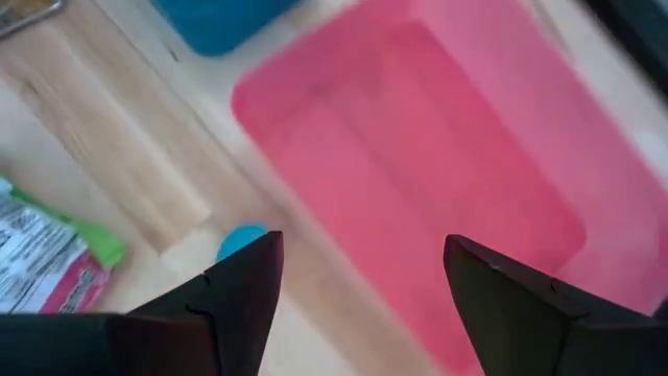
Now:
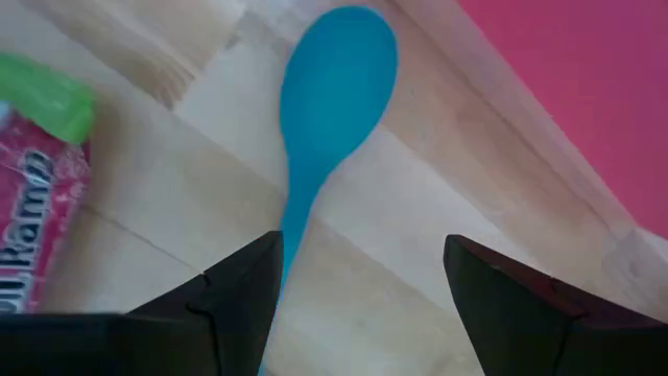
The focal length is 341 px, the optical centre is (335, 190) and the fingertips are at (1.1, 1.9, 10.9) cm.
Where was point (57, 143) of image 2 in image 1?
[99, 268]
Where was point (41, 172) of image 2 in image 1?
[87, 280]
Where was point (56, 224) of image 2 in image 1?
[85, 305]
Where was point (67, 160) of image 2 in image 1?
[100, 276]
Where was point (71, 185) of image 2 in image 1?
[98, 288]
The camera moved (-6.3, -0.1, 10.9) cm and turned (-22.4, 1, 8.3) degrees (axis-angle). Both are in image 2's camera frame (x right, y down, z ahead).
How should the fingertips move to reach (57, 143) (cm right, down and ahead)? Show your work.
Match in image 1: (99, 268)
Lens distortion: small
Corrected for the turn = (99, 268) rotated by (22.4, -1, -8.3) degrees = (101, 167)
Shift in x = 101 - 57 = 44 px
Pixels from centre = 101 - 335 = -234 px
Depth = (focal length × move right - pixels from centre × move ahead) / shift = (341 × (-6.3) - (-234) × 10.9) / 44 = (-2148.3 - (-2550.6)) / 44 = 402.3 / 44 = 9.1 cm
Right of the camera = (x - centre x) × depth / focal length = (57 - 335) × 9.1 / 341 = -7.4 cm
Down from the camera = (y - centre y) × depth / focal length = (143 - 190) × 9.1 / 341 = -1.3 cm
Offset = (right, down, depth) - fingertips = (-7.4, -1.3, 9.1) - (1.1, 1.9, 10.9) = (-8.5, -3.2, -1.8) cm
Between the fingers? no
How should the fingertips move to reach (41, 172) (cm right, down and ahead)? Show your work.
Match in image 1: (87, 280)
Lens distortion: small
Corrected for the turn = (87, 280) rotated by (22.4, -1, -8.3) degrees = (95, 179)
Shift in x = 95 - 41 = 54 px
Pixels from centre = 95 - 335 = -240 px
Depth = (focal length × move right - pixels from centre × move ahead) / shift = (341 × (-6.3) - (-240) × 10.9) / 54 = (-2148.3 - (-2616)) / 54 = 467.7 / 54 = 8.7 cm
Right of the camera = (x - centre x) × depth / focal length = (41 - 335) × 8.7 / 341 = -7.5 cm
Down from the camera = (y - centre y) × depth / focal length = (172 - 190) × 8.7 / 341 = -0.5 cm
Offset = (right, down, depth) - fingertips = (-7.5, -0.5, 8.7) - (1.1, 1.9, 10.9) = (-8.6, -2.4, -2.2) cm
Between the fingers? no
